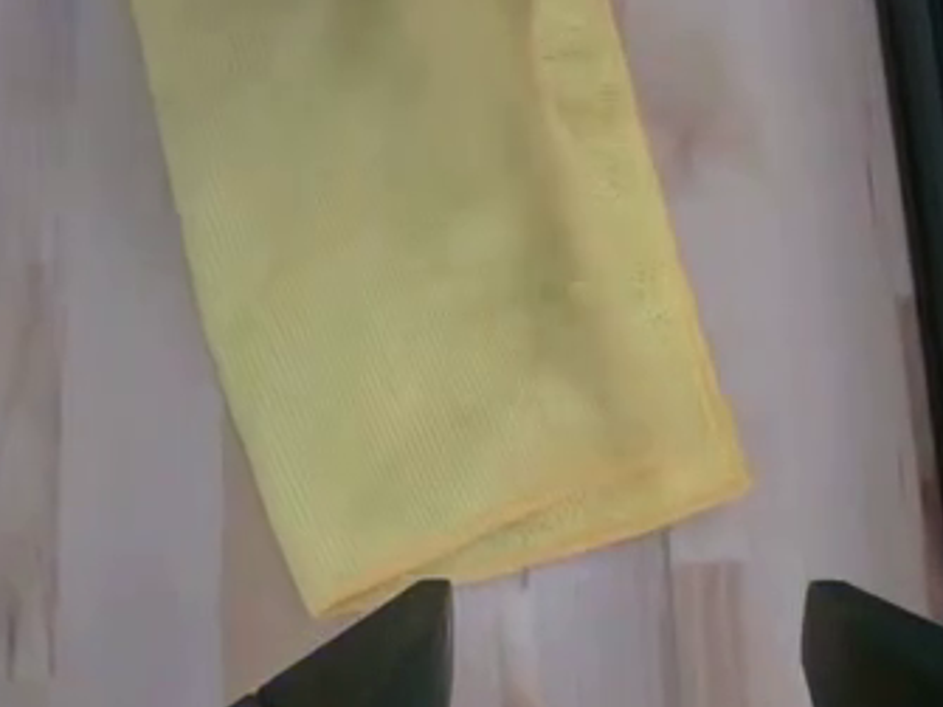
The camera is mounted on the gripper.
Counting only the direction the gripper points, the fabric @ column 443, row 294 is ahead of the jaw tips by 19 cm.
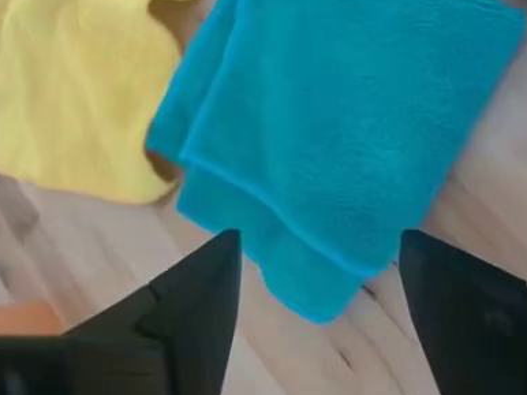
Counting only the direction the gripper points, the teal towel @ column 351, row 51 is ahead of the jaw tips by 11 cm.
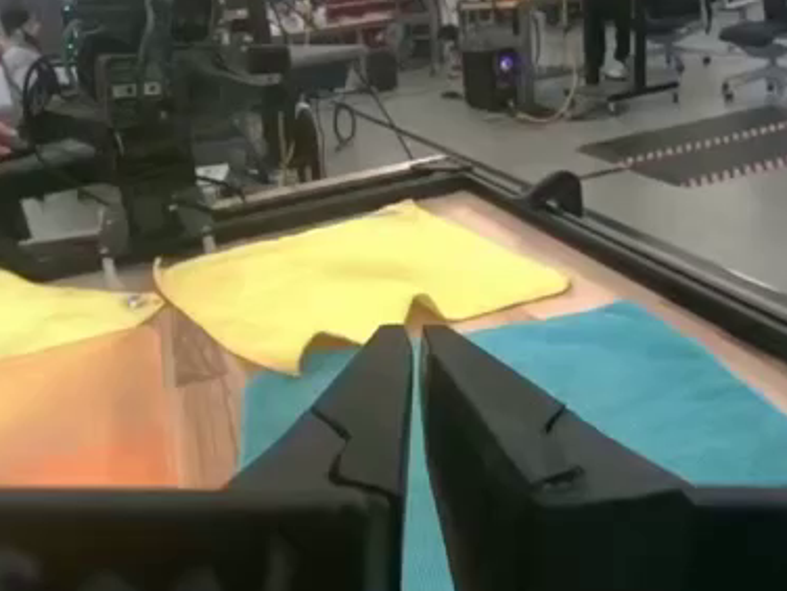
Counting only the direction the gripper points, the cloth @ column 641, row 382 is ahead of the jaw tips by 25 cm.
